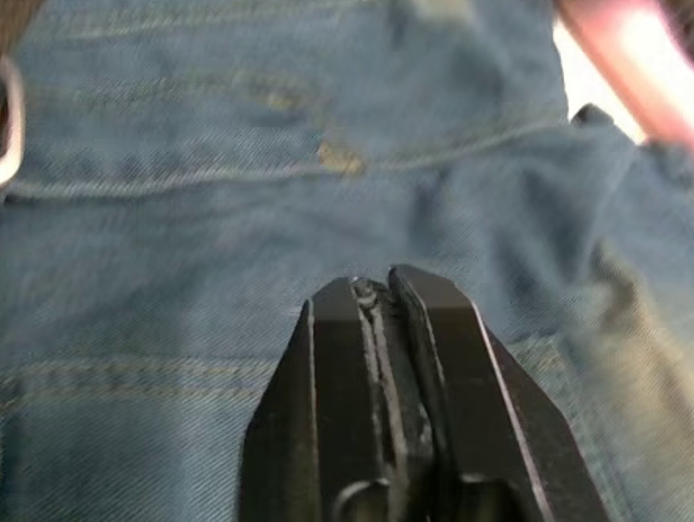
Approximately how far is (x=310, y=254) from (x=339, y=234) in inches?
0.62

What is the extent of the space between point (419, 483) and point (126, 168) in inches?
5.87

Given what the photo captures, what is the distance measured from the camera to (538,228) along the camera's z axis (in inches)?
9.78

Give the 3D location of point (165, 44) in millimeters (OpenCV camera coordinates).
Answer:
(-64, -76, 217)

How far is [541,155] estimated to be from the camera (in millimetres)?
264

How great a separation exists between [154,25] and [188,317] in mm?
113

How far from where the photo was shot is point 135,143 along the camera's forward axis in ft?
0.616

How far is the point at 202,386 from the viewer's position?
165 mm

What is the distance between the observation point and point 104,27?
0.676ft

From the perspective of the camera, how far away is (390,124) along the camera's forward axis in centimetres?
25.8

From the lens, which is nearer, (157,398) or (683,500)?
(157,398)

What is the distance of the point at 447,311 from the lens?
0.075 meters

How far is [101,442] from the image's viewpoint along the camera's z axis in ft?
0.474

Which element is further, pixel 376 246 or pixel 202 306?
pixel 376 246

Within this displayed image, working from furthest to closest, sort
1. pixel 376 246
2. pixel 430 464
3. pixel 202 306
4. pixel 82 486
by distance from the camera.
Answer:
pixel 376 246
pixel 202 306
pixel 82 486
pixel 430 464

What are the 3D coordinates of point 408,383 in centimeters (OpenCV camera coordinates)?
(0.7, 1.4, 6.9)

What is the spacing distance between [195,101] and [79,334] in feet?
0.307

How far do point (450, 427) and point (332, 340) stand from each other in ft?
0.056

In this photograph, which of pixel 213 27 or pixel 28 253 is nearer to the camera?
pixel 28 253

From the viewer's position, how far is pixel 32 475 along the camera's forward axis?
0.134 meters

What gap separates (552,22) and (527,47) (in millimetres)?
62

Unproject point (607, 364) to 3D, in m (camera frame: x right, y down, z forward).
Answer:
(0.097, 0.039, 0.233)

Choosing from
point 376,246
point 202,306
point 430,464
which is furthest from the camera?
point 376,246
